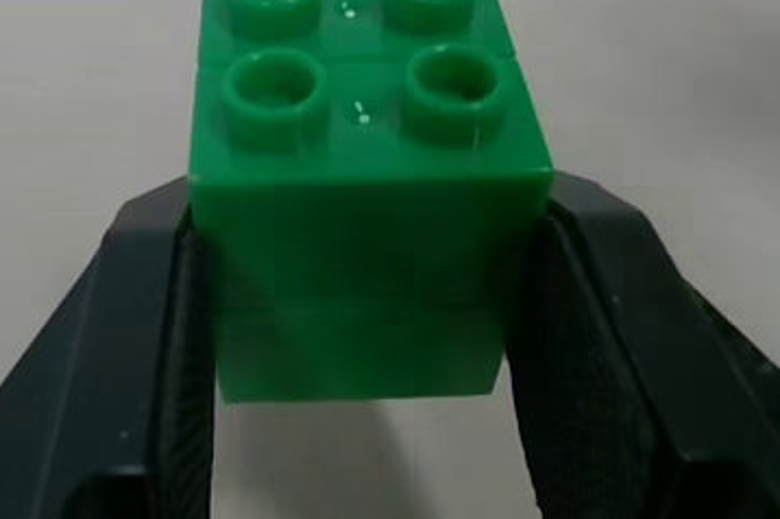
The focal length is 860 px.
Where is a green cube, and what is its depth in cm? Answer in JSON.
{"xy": [369, 171], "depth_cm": 7.6}
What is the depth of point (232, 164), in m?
0.08
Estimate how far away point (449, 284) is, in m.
0.09
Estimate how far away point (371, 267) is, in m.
0.08
